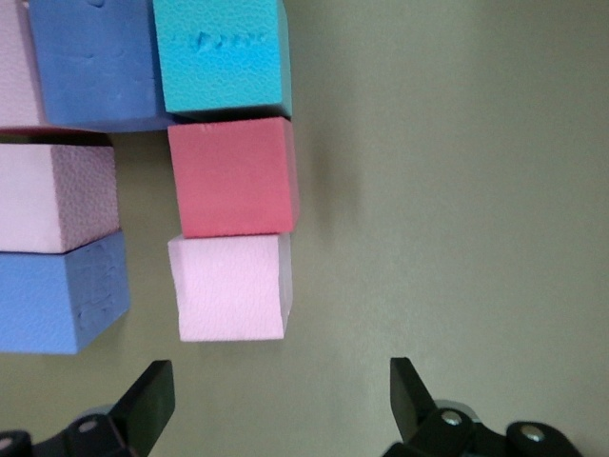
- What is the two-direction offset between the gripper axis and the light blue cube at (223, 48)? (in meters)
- 0.03 m left / 0.14 m up
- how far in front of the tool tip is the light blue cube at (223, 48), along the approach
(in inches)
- 1 in
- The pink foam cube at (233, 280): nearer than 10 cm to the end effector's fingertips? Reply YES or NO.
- YES
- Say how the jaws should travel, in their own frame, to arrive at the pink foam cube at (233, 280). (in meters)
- 0.03 m left / 0.03 m up / 0.04 m forward
